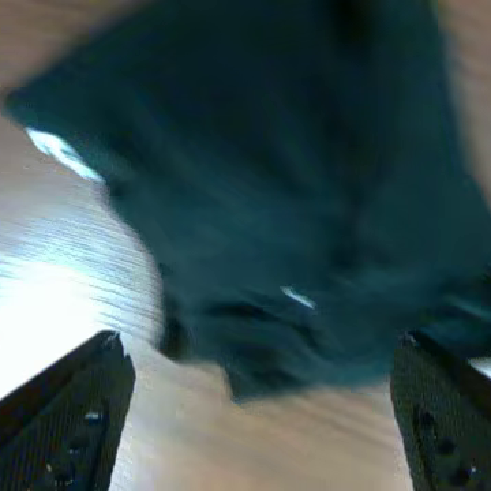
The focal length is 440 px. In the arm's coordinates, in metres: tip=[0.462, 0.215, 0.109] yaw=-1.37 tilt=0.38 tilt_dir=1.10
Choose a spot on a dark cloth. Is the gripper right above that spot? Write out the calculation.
Dark cloth: pixel (253, 111)
Spot straight below the gripper: (331, 282)
Error right in the image: about -0.032 m
Error up in the image: about 0.070 m
Image right, in the arm's axes = (cos(yaw), sin(yaw)) = (cos(-1.37), sin(-1.37)) = (0.199, -0.980)
Image up, in the arm's axes = (-sin(yaw), cos(yaw)) = (0.980, 0.199)
Move = error right * image right + error up * image up = -0.032 * (0.199, -0.980) + 0.070 * (0.980, 0.199) = (0.062, 0.045) m
Goal = tip + move = (0.462, 0.215) + (0.062, 0.045) = (0.524, 0.260) m
Distance to move = sqrt(0.062^2 + 0.045^2) = 0.077 m
Lined up (within 0.02 m)? 0.077 >= 0.02, so no
